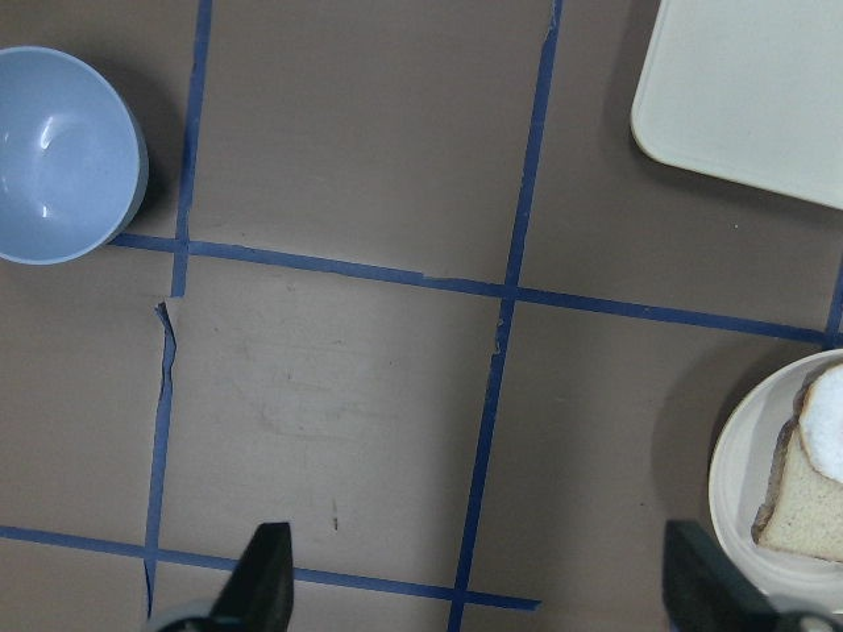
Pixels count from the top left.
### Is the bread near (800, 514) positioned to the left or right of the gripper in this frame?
From what I can see, right.

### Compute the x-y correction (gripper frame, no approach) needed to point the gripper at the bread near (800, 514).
It's 26.0 cm to the right and 11.8 cm down in the gripper's frame.

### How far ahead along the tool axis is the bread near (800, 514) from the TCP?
The bread near (800, 514) is 27.6 cm ahead.

